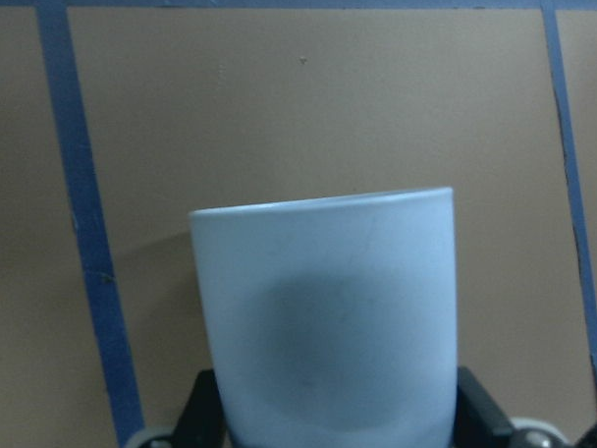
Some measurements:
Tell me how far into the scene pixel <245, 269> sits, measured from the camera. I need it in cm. roughly 11.4 centimetres
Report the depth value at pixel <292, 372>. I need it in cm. roughly 11.8 centimetres
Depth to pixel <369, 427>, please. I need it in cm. roughly 12.3 centimetres
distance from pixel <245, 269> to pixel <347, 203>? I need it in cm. roughly 3.0 centimetres
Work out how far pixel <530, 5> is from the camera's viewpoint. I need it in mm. roughly 233 millimetres
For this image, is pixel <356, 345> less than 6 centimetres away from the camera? no
